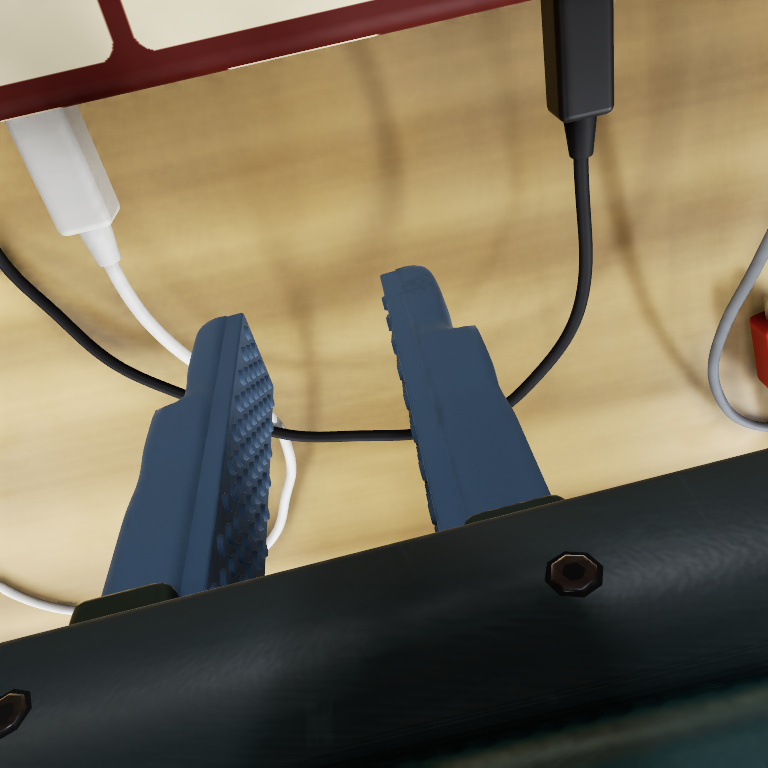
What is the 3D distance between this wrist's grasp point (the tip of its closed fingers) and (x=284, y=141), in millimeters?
80

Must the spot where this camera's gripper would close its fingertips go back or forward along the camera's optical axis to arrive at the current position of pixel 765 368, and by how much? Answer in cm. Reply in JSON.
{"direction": "forward", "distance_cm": 10.4}

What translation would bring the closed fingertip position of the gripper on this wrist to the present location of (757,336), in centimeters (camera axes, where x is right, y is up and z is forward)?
(14.5, 0.6, 10.0)

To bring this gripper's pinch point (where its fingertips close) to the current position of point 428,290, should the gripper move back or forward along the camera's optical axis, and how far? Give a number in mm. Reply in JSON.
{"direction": "back", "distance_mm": 18}

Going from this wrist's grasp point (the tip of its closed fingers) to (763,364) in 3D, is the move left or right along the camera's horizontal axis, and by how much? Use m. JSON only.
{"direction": "right", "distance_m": 0.149}

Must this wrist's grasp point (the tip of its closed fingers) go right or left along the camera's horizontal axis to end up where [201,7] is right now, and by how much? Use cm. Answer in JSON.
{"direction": "left", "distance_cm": 1.9}

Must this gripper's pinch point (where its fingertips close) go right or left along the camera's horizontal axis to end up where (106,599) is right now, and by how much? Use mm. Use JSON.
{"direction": "left", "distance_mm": 20}

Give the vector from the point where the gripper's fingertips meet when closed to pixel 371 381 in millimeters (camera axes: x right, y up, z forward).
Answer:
(8, -10, 101)

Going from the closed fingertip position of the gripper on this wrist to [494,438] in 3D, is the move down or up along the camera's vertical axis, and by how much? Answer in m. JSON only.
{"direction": "down", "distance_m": 0.018}

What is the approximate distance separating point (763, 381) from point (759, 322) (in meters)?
0.027

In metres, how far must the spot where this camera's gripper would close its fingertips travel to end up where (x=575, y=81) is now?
0.079

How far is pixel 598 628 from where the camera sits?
0.055m

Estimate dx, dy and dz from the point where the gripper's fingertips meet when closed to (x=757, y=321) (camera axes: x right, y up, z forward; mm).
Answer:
(143, 11, 97)

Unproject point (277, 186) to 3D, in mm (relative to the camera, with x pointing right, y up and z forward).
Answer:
(-32, 59, 211)

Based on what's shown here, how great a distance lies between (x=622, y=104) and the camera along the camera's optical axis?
20.8 centimetres

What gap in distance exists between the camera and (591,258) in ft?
0.634

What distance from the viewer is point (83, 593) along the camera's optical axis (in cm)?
29.6

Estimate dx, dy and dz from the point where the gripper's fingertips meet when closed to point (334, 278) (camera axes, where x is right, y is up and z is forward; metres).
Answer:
(-0.003, 0.023, 0.078)
